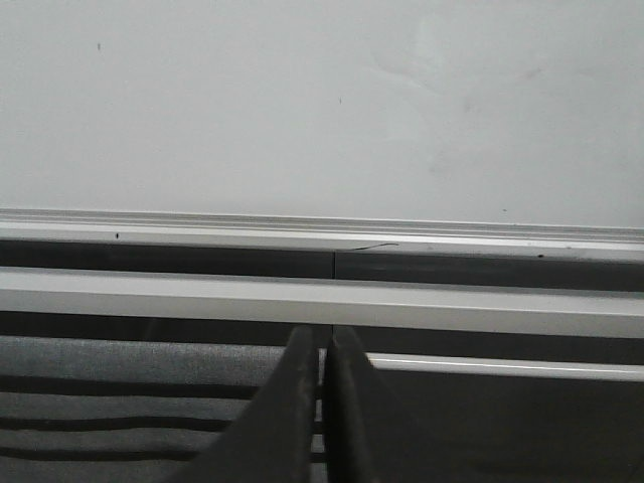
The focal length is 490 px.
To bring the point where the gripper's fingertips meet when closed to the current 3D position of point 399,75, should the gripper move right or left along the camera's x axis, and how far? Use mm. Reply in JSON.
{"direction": "right", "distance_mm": 33}

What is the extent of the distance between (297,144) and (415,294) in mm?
115

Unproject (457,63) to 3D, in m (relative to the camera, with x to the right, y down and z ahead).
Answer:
(0.056, -0.065, 0.206)

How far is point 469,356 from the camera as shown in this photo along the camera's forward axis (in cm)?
32.1

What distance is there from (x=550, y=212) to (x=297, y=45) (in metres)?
0.146

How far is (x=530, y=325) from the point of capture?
286mm

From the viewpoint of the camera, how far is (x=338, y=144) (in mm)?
231

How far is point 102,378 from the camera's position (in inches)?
13.24

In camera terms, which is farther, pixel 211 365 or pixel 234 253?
pixel 211 365

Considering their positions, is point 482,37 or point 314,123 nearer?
point 482,37

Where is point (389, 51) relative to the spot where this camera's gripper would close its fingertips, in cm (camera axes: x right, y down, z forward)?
(2.8, -10.3, 8.9)

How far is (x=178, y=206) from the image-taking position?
0.257 m

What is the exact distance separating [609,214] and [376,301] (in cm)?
12.6

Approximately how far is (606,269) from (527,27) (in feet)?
0.461

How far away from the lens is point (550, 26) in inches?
7.71

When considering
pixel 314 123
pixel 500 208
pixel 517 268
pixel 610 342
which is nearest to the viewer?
pixel 314 123

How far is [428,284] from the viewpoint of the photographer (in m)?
0.287

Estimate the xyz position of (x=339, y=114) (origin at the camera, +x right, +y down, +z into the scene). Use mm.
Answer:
(8, -48, 222)

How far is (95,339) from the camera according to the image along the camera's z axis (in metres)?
0.325

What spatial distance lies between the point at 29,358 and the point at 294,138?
24.5 cm

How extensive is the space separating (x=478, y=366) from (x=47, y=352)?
0.280 m

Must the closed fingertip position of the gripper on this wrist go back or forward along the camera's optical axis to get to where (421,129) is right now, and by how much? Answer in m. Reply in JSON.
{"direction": "forward", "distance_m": 0.108}

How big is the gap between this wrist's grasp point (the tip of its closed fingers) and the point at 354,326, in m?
0.190

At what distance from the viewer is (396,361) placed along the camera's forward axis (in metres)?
0.321

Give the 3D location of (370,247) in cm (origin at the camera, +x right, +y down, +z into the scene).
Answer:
(2.5, 1.4, 26.1)

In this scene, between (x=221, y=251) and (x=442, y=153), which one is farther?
(x=221, y=251)

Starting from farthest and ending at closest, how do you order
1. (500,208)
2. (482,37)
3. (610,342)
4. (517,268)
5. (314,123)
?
(610,342), (517,268), (500,208), (314,123), (482,37)
